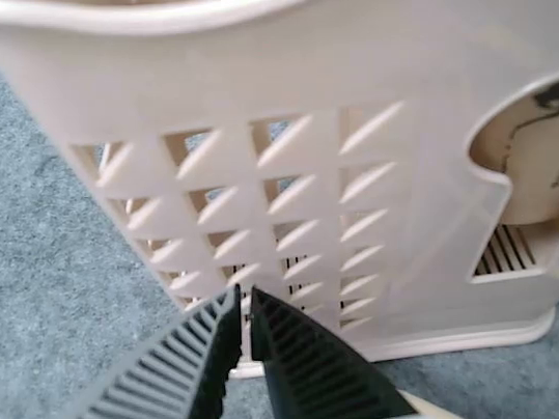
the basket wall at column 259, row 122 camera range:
3.6 in
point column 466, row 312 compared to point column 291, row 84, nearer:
point column 291, row 84
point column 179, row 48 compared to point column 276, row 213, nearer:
point column 179, row 48
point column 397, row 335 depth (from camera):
7.2 in
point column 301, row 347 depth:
4.0 in
